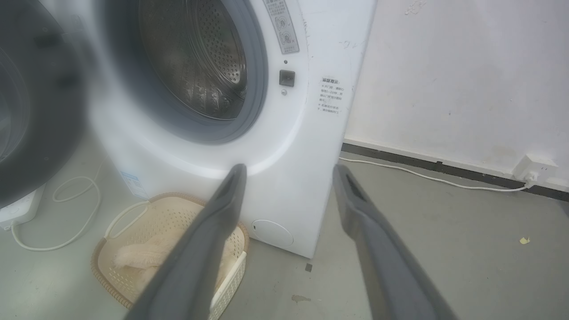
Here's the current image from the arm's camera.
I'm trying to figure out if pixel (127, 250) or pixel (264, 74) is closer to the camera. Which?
pixel (264, 74)

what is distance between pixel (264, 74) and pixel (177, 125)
247 mm

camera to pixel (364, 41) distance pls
242 mm

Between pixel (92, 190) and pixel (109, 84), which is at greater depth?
pixel (92, 190)

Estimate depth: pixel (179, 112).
515 mm

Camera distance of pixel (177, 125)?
468 mm

